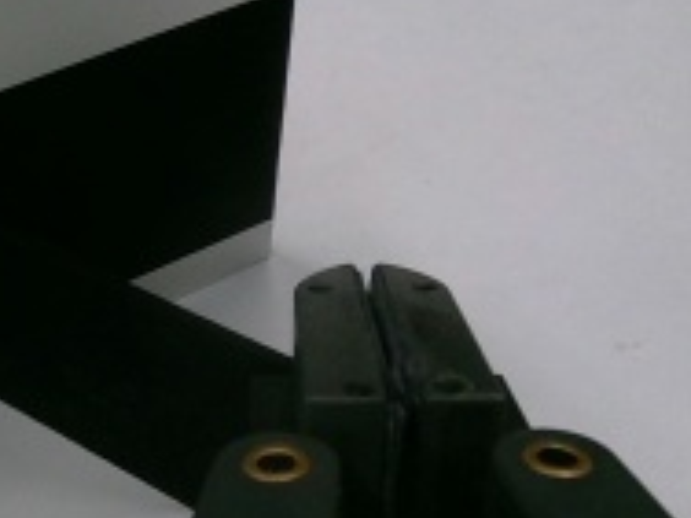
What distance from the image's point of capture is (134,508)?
0.231 metres

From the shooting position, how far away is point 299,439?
0.240 ft

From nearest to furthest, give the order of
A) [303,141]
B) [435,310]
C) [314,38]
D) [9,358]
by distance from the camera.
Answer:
[435,310] → [9,358] → [303,141] → [314,38]

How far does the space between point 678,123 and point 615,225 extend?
6.5 cm

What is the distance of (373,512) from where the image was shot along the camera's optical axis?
78mm

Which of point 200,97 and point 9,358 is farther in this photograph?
point 200,97

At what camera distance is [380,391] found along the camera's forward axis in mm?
79

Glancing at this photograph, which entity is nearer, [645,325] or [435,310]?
[435,310]

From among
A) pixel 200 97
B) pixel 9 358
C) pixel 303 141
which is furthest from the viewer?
pixel 303 141

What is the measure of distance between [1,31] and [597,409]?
0.198 metres

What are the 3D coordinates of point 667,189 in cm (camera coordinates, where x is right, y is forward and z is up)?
(12.0, 30.8, 2.6)

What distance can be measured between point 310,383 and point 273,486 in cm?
1.5

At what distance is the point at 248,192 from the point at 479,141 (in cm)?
11.8

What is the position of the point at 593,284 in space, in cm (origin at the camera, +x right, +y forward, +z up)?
(8.5, 28.1, -0.9)

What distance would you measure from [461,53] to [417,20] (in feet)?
0.096

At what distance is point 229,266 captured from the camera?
0.896 feet

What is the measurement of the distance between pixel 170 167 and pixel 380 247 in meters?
0.100

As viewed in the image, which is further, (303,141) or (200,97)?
(303,141)

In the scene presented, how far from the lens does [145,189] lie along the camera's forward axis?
21.2 cm

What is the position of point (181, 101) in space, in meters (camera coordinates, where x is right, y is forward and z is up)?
(-0.040, 0.192, 0.038)

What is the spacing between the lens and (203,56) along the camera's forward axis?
7.31 inches

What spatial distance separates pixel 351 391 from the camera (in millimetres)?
80

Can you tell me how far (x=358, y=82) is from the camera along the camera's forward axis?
0.341 meters
